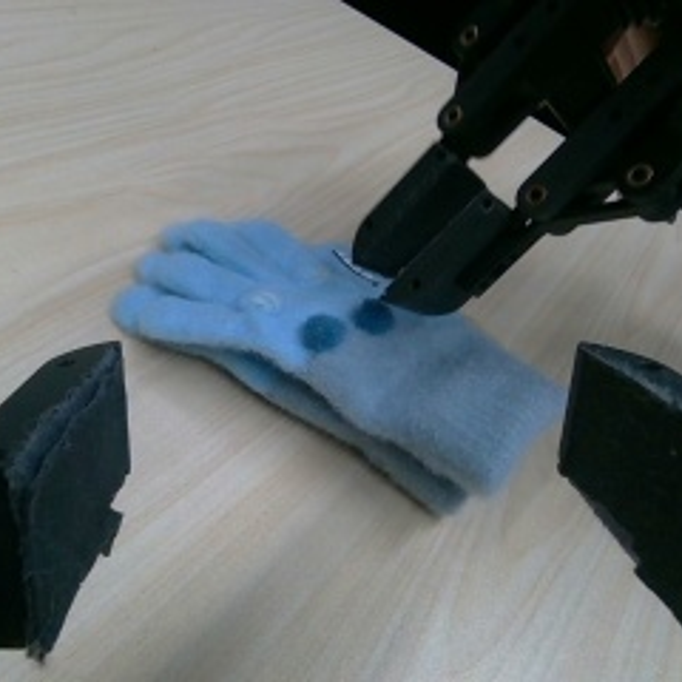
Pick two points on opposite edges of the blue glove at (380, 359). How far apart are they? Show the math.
Real size ≈ 13.2 cm
Opposite edges: (155, 253), (538, 434)
Apparent size = √((538 − 155)² + (434 − 253)²) = 424 px
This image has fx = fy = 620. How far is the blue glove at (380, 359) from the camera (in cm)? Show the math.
Depth = focal length × real size / apparent size = 620 × 13.2 / 424 = 19.3 cm
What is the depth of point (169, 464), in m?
0.17
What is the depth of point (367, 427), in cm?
17.1
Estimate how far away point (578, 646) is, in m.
0.17
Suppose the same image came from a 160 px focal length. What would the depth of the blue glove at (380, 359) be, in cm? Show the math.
Depth = focal length × real size / apparent size = 160 × 13.2 / 424 = 5.0 cm
